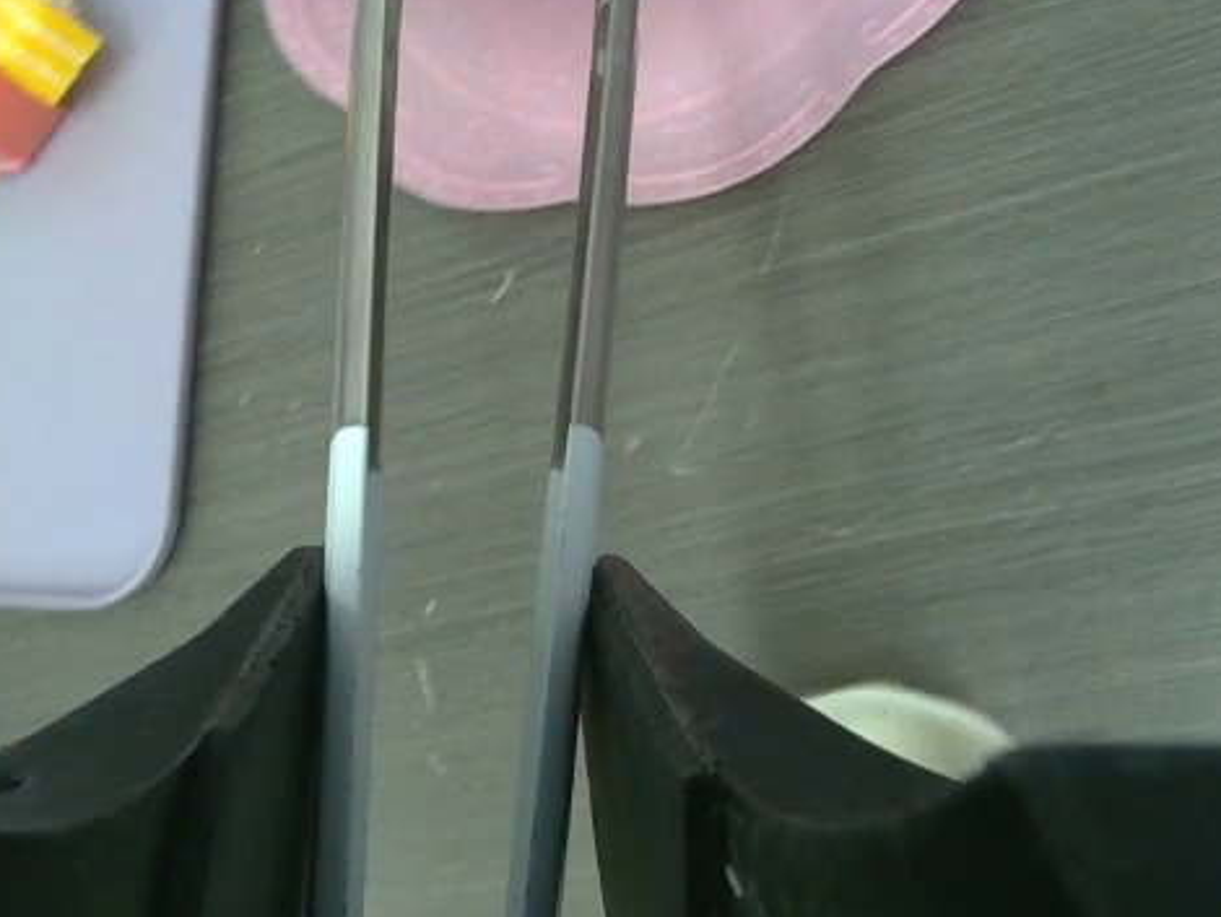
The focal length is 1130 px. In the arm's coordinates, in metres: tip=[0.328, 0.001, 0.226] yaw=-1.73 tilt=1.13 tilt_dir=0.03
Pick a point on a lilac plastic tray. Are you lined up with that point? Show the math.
Lilac plastic tray: pixel (32, 411)
Where the gripper would land if it went straight down: (718, 639)
Gap right in the picture ≈ -0.268 m
Gap up in the picture ≈ 0.095 m
Picture right, in the arm's axes = (cos(yaw), sin(yaw)) = (cos(-1.73), sin(-1.73)) = (-0.159, -0.987)
Picture up, in the arm's axes = (-sin(yaw), cos(yaw)) = (0.987, -0.159)
Move = gap right × picture right + gap up × picture up = -0.268 × (-0.159, -0.987) + 0.095 × (0.987, -0.159) = (0.136, 0.249) m
Target = tip + move = (0.328, 0.001) + (0.136, 0.249) = (0.464, 0.250) m
Distance to move = √(0.136² + 0.249²) = 0.284 m
Lined up (within 0.02 m)? 0.284 ≥ 0.02, so no
